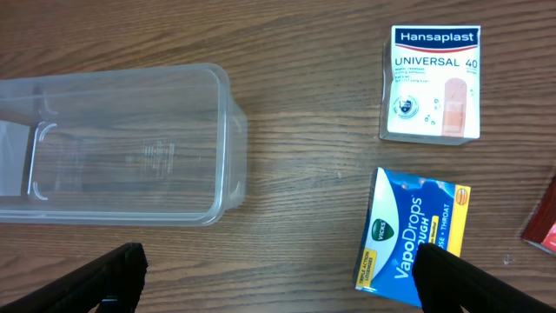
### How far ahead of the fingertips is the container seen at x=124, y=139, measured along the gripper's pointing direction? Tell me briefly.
25.5 centimeters along the approach axis.

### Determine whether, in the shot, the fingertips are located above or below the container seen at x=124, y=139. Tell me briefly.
In the shot, the fingertips are below the container seen at x=124, y=139.

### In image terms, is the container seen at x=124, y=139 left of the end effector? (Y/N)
Y

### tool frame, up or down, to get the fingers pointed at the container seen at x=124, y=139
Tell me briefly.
Shift down.

